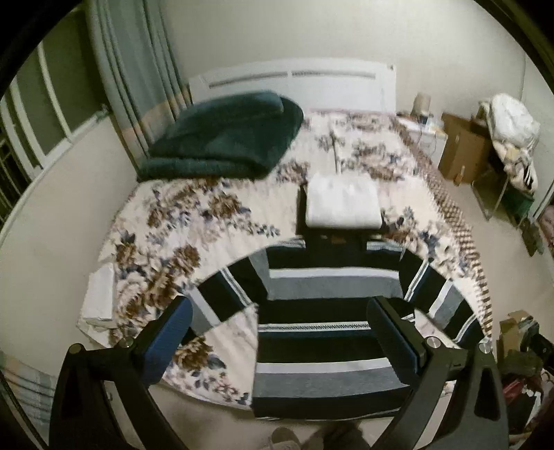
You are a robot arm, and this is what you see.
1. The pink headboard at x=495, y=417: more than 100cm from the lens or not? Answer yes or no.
I can't tell, because I don't see any pink headboard.
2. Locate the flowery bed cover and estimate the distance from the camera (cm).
x=173, y=221, 80.2cm
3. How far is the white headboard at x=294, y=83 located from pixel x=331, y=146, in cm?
83.2cm
